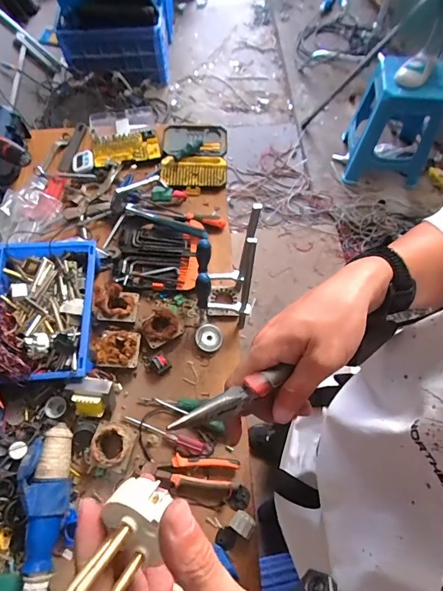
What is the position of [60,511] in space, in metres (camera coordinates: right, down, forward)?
(-0.284, 0.380, 0.663)

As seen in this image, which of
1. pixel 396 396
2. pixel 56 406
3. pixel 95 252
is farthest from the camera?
pixel 95 252

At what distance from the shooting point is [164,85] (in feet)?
8.505

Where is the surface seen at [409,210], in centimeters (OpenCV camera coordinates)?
(101.3, -46.1, 203.5)

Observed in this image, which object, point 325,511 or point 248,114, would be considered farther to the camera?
point 248,114

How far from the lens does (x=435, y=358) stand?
33.7 centimetres

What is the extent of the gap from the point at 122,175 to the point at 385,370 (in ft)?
2.988

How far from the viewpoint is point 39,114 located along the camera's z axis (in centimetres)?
223.7

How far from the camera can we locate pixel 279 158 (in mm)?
2278

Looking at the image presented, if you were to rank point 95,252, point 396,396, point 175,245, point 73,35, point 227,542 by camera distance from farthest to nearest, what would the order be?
point 73,35 → point 175,245 → point 95,252 → point 227,542 → point 396,396

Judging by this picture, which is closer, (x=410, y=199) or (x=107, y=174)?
(x=107, y=174)

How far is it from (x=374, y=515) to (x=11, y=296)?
0.774 meters

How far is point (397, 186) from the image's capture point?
208.5 cm

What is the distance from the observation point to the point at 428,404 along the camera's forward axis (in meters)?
0.299

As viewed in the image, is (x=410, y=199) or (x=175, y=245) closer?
(x=175, y=245)

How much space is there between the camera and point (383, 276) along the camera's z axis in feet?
0.966

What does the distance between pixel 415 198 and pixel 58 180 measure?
1.865 m

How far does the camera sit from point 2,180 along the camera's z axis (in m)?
1.000

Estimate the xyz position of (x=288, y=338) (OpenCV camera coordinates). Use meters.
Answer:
(0.047, 0.030, 0.268)

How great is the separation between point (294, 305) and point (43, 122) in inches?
98.05

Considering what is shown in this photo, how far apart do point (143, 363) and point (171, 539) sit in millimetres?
694

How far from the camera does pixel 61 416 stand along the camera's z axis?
774mm

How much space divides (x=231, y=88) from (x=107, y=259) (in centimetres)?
218.9
